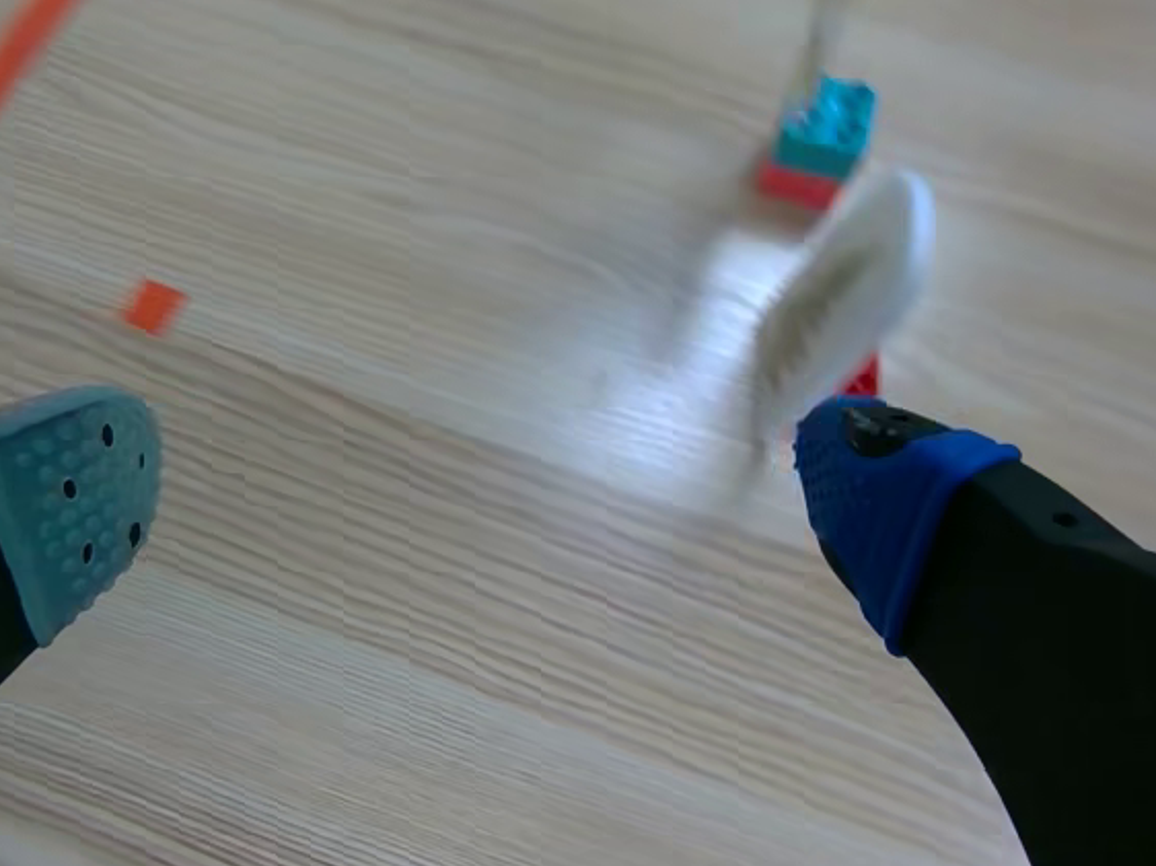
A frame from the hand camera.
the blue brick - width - 0.031 meters
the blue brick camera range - 0.301 meters
